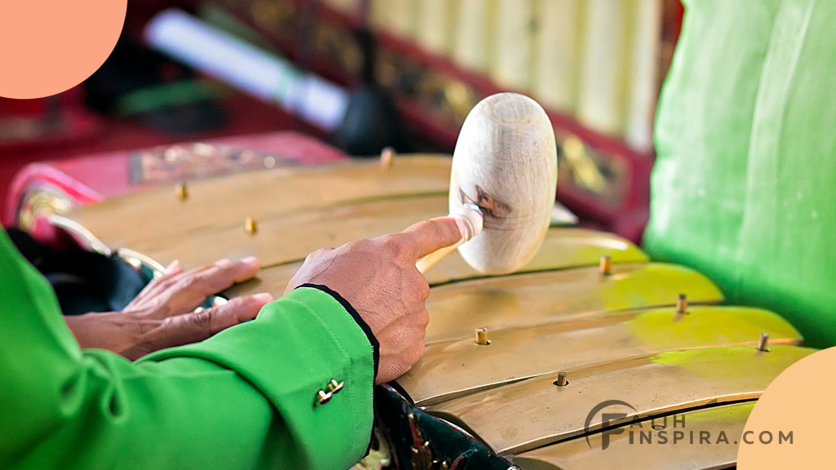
From the viewpoint of this photo, the bronze metal slab at (456, 268) is 96.5 cm away.
Measured from the camera, the closer of the point at (116, 268) and the point at (500, 345) is the point at (500, 345).
Looking through the camera, the wooden mallet at (502, 183) is about 85.9 cm away.
The 3D distance between the wooden mallet at (502, 183) and the point at (780, 130) comes to 24.1 cm.
The range from the camera to the point at (242, 188) is 113.7 cm.
In camera coordinates, the point at (780, 130) has a depth of 90.6 cm.
